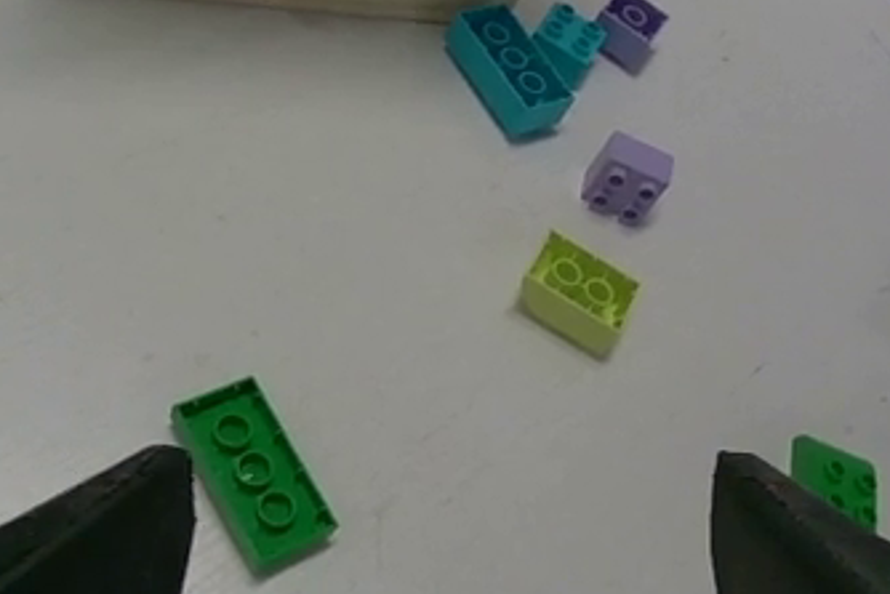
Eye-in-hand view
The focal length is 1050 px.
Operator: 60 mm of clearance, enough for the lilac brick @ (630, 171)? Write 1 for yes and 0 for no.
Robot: 1
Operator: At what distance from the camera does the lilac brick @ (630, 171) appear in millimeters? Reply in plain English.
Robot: Close to 482 mm.
